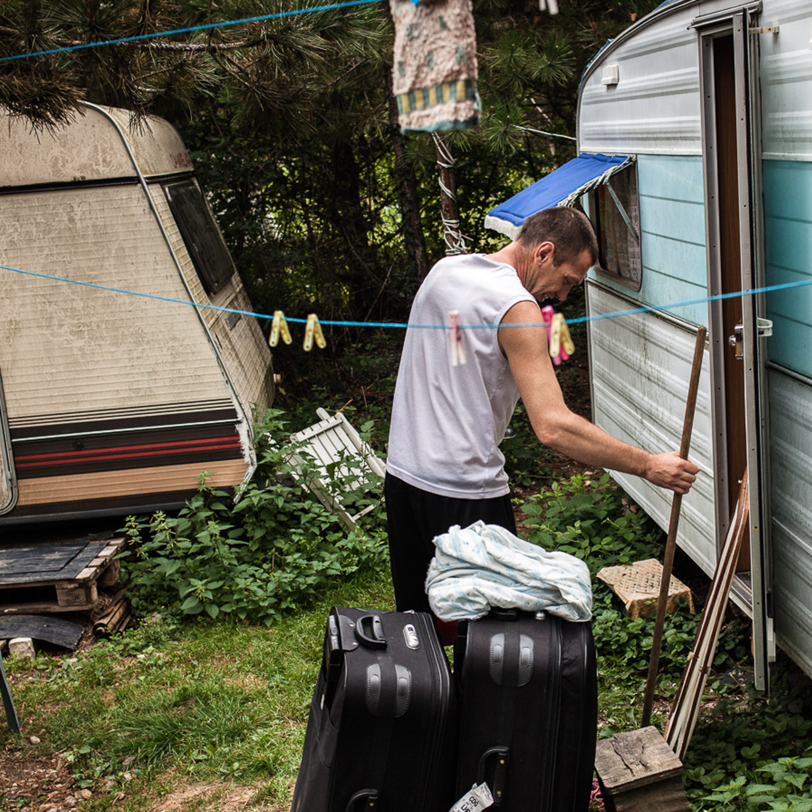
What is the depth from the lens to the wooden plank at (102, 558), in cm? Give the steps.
Edges: (75, 579), (123, 538)
Real span parallel to the image plane ≈ 34.8 cm
Span in the image = sqrt((123 - 75)^2 + (579 - 538)^2) = 63 px
Focal length ≈ 1120 px
Depth = focal length * real span / span in the image = 1120 * 34.8 / 63 = 618.7 cm
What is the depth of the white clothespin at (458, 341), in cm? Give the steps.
Edges: (452, 310), (458, 365)
Real span parallel to the image plane ≈ 17.2 cm
Span in the image = sqrt((458 - 452)^2 + (365 - 310)^2) = 55 px
Depth = focal length * real span / span in the image = 1120 * 17.2 / 55 = 350.3 cm
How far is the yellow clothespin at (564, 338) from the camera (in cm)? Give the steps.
Edges: (558, 312), (564, 361)
Real span parallel to the image plane ≈ 14.5 cm
Span in the image = sqrt((564 - 558)^2 + (361 - 312)^2) = 49 px
Depth = focal length * real span / span in the image = 1120 * 14.5 / 49 = 331.4 cm
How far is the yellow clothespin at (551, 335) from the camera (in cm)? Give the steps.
Edges: (548, 304), (558, 365)
Real span parallel to the image plane ≈ 18.7 cm
Span in the image = sqrt((558 - 548)^2 + (365 - 304)^2) = 62 px
Depth = focal length * real span / span in the image = 1120 * 18.7 / 62 = 337.8 cm
